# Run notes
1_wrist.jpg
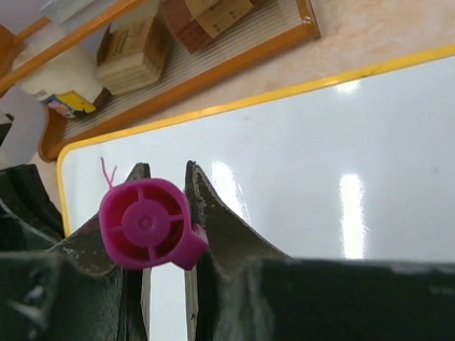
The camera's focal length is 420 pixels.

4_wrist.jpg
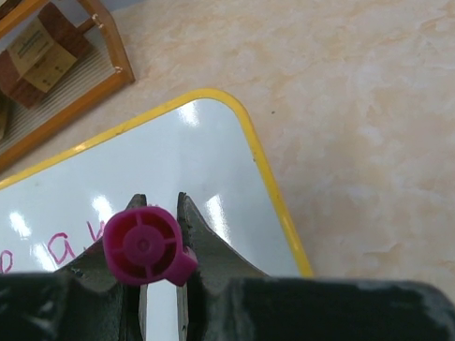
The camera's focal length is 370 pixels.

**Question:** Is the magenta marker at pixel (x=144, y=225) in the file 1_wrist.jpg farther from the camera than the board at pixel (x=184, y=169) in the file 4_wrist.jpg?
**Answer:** no

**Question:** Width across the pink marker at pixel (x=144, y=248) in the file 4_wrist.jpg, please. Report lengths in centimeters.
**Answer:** ~1.7 cm

